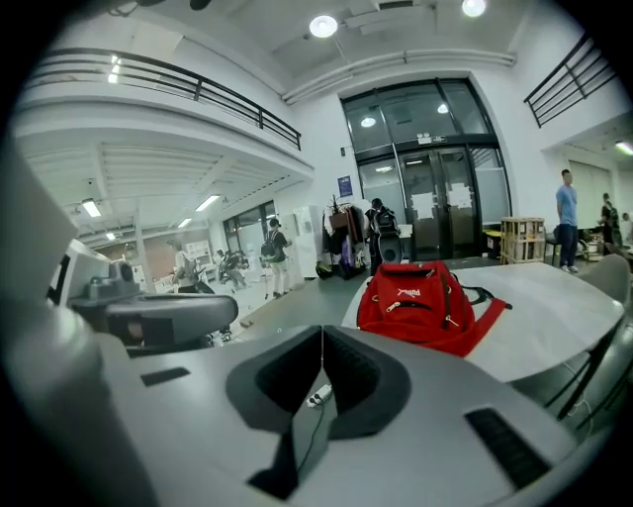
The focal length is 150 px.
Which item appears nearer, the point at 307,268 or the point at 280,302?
the point at 280,302

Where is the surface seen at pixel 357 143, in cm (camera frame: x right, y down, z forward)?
(83.1, -264.8, 310.5)

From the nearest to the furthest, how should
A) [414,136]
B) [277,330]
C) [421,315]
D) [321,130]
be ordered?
[421,315]
[277,330]
[414,136]
[321,130]

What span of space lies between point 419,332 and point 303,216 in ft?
10.764

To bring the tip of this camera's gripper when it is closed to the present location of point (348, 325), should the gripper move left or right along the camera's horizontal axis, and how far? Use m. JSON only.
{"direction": "right", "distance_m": 0.092}

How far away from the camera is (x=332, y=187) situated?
10.701 feet

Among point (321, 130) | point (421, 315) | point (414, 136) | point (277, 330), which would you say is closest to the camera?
point (421, 315)

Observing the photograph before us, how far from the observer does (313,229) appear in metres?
3.278

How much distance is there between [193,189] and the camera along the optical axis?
259.4cm

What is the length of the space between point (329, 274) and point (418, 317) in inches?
114.51

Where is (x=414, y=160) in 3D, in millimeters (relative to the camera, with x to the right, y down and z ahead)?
(2002, -2001, 2668)

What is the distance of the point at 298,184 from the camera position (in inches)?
141.12

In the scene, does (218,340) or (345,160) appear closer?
(218,340)

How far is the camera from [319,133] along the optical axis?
3098mm

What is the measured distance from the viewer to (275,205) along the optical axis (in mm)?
3978

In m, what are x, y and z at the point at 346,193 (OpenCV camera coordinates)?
(0.522, -1.306, 3.167)

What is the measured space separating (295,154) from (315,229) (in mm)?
1607

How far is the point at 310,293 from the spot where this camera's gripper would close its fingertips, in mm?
2671

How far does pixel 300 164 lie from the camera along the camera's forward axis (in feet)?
9.490

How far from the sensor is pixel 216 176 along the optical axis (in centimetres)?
221.0

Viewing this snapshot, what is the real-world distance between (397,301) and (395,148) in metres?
3.637

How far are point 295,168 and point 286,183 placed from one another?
39.46 inches

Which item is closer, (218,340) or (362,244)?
(218,340)

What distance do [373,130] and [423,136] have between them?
1172 millimetres

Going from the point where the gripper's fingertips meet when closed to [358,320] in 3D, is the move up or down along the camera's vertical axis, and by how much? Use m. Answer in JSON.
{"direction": "down", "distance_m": 0.163}

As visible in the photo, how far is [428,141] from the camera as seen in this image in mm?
2372

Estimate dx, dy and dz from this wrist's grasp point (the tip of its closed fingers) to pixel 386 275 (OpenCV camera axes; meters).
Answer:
(0.253, 0.038, 0.448)
